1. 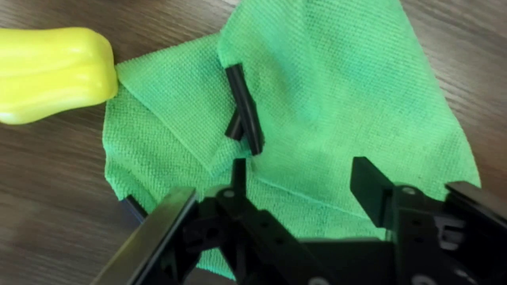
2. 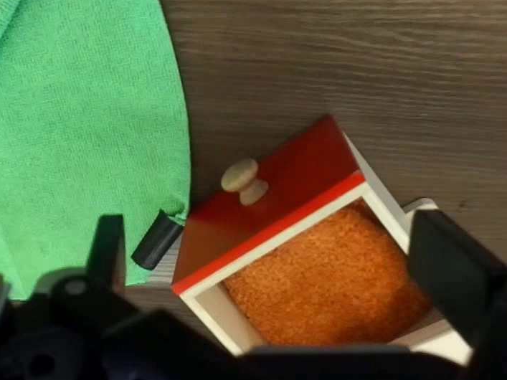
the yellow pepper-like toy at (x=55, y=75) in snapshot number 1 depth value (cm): 14
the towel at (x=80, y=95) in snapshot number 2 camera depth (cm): 31
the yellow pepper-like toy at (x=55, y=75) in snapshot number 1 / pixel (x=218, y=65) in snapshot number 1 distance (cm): 8
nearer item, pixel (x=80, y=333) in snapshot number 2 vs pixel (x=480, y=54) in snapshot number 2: pixel (x=80, y=333) in snapshot number 2
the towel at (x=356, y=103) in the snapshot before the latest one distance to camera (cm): 18
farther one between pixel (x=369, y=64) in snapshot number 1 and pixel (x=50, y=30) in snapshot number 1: pixel (x=369, y=64) in snapshot number 1
